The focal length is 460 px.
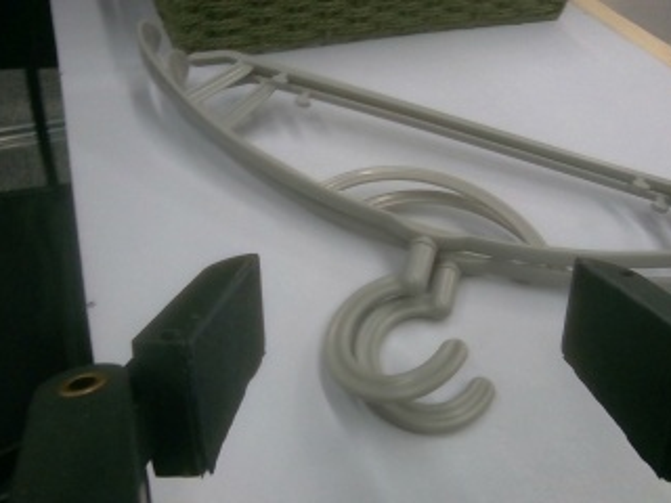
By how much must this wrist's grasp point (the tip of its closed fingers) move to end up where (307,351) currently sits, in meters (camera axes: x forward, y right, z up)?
(0.090, -0.030, -0.037)

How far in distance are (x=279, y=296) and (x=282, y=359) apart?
0.106 ft

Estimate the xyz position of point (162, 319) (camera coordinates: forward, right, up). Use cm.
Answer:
(7.5, -2.7, -1.1)

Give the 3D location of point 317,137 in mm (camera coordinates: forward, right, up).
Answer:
(297, -11, 74)

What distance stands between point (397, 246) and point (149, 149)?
0.518 feet

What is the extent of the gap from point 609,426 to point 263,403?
0.146 meters

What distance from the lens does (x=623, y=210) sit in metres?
0.273

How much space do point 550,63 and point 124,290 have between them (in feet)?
1.240

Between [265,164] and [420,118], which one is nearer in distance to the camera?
[265,164]

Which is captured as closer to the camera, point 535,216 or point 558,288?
point 558,288

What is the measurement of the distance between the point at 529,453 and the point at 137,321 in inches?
6.87

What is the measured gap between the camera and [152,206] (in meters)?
0.251

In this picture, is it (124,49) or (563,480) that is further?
(124,49)

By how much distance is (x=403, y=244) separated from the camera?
0.779 ft

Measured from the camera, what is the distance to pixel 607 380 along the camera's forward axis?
0.275 feet

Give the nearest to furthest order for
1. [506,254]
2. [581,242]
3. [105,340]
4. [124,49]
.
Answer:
[105,340] < [506,254] < [581,242] < [124,49]

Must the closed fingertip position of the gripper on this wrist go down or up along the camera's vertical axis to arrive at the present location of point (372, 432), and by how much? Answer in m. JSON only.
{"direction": "down", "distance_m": 0.066}

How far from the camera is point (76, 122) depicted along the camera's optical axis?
291 millimetres

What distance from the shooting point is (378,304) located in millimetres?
212

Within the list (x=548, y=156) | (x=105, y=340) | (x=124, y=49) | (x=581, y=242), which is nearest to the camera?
(x=105, y=340)

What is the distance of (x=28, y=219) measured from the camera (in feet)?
1.010

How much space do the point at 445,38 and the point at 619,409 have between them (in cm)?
38.5

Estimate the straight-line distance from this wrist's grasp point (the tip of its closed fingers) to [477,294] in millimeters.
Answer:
126

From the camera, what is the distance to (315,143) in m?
0.293

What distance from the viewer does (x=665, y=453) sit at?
6.9 cm

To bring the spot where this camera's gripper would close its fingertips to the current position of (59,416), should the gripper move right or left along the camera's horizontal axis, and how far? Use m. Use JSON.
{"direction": "left", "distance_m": 0.053}

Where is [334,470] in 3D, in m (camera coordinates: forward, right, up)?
(0.171, 0.000, -0.082)
